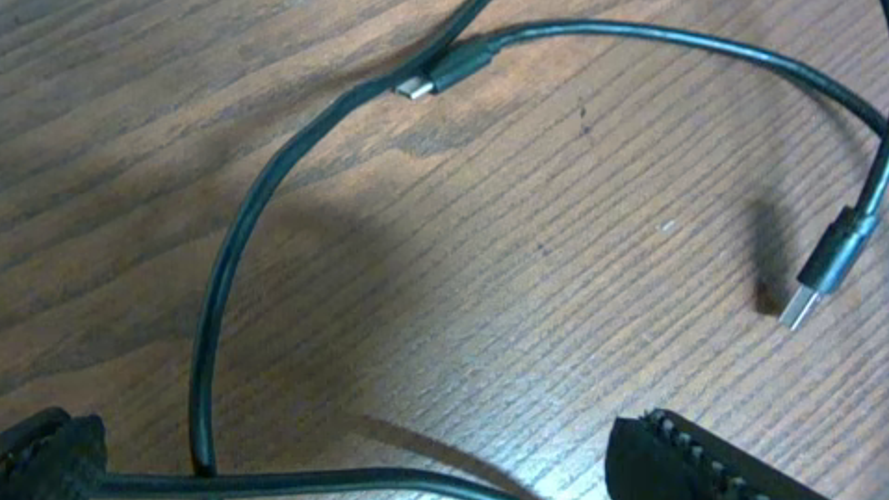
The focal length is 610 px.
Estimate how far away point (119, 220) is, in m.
0.160
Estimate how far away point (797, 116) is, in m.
0.186
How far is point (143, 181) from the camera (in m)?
0.163
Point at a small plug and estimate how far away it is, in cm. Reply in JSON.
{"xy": [836, 251], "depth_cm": 15.9}
